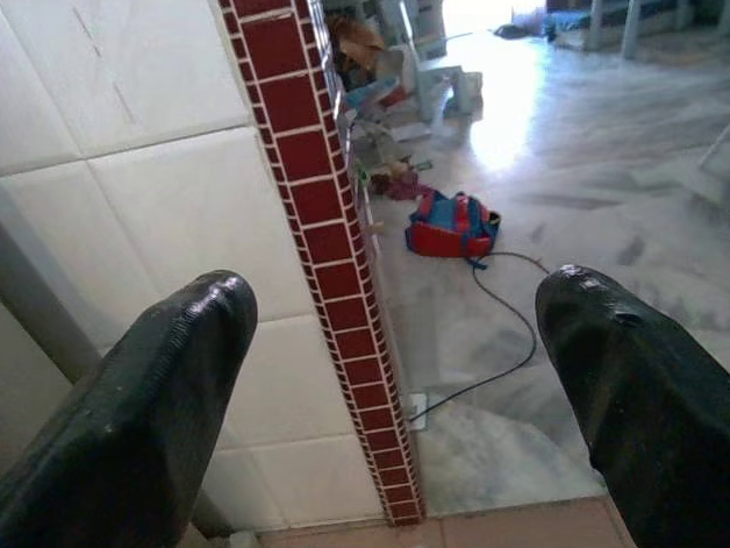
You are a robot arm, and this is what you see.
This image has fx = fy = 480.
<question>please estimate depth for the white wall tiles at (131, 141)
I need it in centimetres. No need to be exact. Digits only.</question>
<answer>43</answer>
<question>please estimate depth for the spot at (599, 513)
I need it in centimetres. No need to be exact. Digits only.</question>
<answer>75</answer>
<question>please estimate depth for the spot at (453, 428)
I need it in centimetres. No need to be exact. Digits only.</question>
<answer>92</answer>
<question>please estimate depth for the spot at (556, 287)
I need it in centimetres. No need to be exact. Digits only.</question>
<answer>9</answer>
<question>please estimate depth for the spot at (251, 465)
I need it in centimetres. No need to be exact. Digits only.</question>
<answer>71</answer>
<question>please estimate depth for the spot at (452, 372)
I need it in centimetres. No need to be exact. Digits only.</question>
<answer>103</answer>
